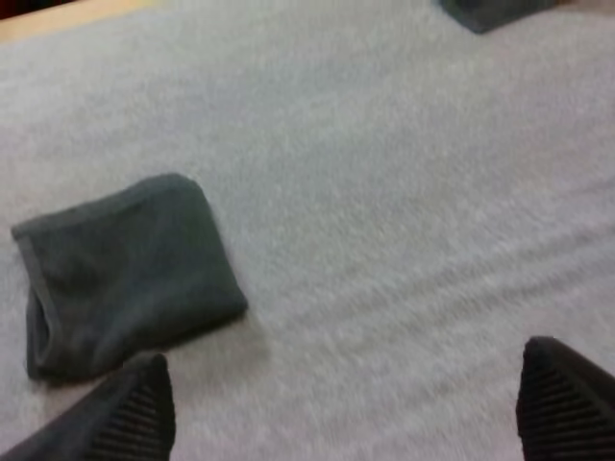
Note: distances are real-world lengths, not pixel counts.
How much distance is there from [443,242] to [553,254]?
7.7 cm

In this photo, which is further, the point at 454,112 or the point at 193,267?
the point at 454,112

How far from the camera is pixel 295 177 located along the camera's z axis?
1.621 feet

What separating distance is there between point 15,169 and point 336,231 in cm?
29.8

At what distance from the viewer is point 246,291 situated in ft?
1.404

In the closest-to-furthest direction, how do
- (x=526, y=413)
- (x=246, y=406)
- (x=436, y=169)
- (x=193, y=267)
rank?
1. (x=526, y=413)
2. (x=246, y=406)
3. (x=193, y=267)
4. (x=436, y=169)

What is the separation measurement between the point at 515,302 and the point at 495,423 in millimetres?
88

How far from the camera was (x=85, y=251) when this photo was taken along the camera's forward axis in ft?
1.415

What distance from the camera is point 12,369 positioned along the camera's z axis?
404 millimetres

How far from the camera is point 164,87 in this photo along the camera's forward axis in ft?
1.901

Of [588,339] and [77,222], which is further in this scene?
[77,222]

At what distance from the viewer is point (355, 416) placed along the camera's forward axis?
364mm

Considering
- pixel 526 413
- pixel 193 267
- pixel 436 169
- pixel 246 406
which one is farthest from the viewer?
pixel 436 169

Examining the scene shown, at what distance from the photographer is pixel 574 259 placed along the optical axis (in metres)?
0.419

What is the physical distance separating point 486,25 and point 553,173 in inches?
7.96

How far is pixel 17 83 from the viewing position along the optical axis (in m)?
0.600

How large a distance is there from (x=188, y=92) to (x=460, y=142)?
0.265m

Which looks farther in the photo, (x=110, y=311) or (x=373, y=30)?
(x=373, y=30)

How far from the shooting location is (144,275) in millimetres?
415

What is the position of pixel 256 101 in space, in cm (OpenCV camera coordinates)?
(-6.0, -13.3, 55.8)

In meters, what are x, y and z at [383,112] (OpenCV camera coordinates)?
(0.058, -0.116, 0.532)

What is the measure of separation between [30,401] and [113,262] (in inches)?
4.19

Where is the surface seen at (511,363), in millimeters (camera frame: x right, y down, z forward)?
(123, 79, 377)
